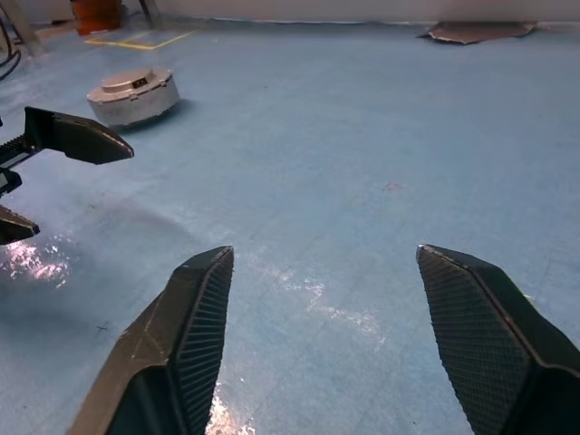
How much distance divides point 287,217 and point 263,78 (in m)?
0.287

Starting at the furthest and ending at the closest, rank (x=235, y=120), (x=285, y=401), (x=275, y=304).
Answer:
(x=235, y=120) > (x=275, y=304) > (x=285, y=401)

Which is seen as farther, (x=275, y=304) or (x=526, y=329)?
(x=275, y=304)

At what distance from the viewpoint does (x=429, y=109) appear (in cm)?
31.8

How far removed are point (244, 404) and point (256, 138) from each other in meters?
0.237

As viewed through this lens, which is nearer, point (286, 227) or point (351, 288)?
point (351, 288)

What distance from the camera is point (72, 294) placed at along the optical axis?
0.215 metres

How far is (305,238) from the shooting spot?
0.219 metres

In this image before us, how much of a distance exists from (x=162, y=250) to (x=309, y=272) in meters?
0.100

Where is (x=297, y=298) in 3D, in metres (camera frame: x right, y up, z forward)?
(0.006, -0.042, 0.187)

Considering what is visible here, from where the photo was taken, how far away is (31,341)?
0.630 ft

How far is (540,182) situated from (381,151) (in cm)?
10.7

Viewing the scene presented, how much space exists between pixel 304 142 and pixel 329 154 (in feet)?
0.105

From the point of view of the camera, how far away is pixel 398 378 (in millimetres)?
148

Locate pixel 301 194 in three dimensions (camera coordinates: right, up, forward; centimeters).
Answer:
(1.0, 1.7, 25.2)

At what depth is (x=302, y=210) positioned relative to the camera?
238mm

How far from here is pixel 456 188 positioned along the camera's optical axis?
23.5 centimetres

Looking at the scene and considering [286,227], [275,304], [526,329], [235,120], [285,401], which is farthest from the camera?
[235,120]

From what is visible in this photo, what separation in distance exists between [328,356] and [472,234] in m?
0.112

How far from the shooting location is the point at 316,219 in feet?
0.755

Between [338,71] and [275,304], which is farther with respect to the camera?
[338,71]

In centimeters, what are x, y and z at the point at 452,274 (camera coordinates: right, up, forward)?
(3.9, -1.3, 8.5)

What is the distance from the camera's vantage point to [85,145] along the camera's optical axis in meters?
0.224
